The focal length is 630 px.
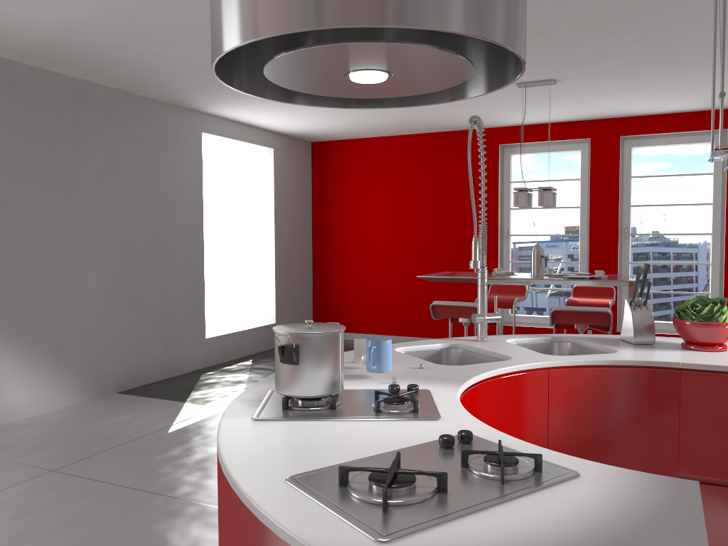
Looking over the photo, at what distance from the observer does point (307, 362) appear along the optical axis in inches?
61.0

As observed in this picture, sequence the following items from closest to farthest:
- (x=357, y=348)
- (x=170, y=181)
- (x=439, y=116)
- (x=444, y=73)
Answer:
1. (x=444, y=73)
2. (x=357, y=348)
3. (x=170, y=181)
4. (x=439, y=116)

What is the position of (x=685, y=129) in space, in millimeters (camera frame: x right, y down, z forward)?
(3302, -1478, 6471)

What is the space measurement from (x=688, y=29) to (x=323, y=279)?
5.39 meters

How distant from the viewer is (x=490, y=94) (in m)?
5.63

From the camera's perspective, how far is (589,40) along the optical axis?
4107mm

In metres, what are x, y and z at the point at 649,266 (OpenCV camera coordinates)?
(1.13, -0.03, 2.50)

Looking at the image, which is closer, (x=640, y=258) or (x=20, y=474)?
(x=20, y=474)

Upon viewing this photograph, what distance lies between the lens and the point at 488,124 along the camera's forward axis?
7132mm

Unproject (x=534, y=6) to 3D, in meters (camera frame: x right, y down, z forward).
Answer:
(0.95, -1.48, 3.51)

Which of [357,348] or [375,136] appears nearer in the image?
[357,348]

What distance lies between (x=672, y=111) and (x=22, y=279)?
619 cm

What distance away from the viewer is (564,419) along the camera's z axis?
2.24 meters

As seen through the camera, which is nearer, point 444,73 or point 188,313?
point 444,73

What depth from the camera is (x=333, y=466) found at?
1.18 metres

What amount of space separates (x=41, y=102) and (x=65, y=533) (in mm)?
3281

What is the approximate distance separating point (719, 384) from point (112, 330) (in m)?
4.66

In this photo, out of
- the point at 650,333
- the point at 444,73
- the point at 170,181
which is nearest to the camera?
the point at 444,73

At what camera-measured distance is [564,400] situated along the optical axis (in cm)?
223

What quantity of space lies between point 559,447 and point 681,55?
346 centimetres

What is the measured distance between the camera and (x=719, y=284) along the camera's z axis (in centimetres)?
651

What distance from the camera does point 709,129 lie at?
6383mm

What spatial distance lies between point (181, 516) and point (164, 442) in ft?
3.86
